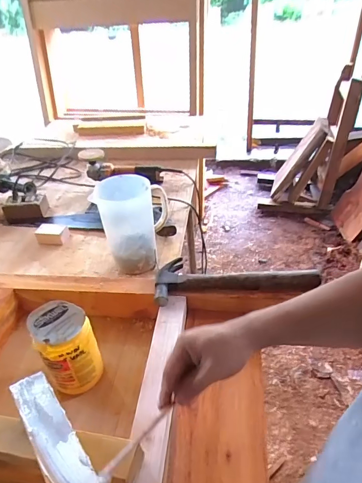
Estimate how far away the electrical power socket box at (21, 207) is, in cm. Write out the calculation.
Edge pixels: (1, 210), (49, 205)
Physical span parallel to the image plane ≈ 15.0 cm
Span in the image = √((49 − 1)² + (210 − 205)²) = 48 px
Focal length ≈ 360 px
Depth = focal length × physical span / span in the image = 360 × 15.0 / 48 = 112.5 cm
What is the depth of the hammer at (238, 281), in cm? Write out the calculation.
Edge pixels: (155, 288), (321, 272)
Physical span parallel to the image plane ≈ 35.3 cm
Span in the image = √((321 − 155)² + (288 − 272)²) = 167 px
Depth = focal length × physical span / span in the image = 360 × 35.3 / 167 = 76.1 cm
